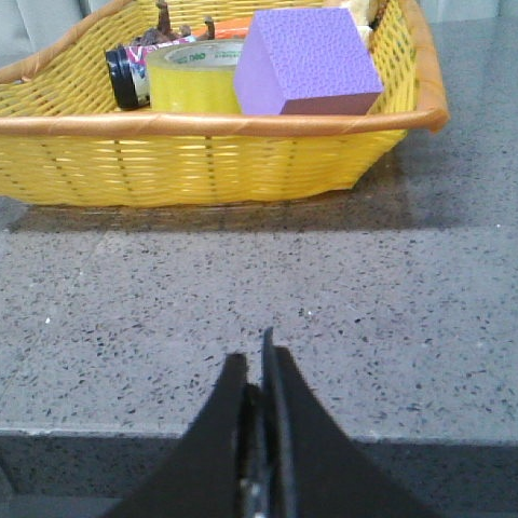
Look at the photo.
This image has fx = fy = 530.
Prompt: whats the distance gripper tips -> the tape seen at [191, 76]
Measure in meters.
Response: Roughly 0.278 meters

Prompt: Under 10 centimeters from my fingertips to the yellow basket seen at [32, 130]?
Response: No

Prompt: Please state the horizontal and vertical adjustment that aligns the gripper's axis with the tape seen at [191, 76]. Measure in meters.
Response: 0.043 meters to the left, 0.053 meters up

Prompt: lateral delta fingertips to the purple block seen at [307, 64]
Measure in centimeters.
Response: 2.7 centimeters to the right

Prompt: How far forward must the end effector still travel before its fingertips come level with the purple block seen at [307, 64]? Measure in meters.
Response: Roughly 0.210 meters

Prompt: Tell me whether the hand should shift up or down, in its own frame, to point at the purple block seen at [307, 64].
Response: Up

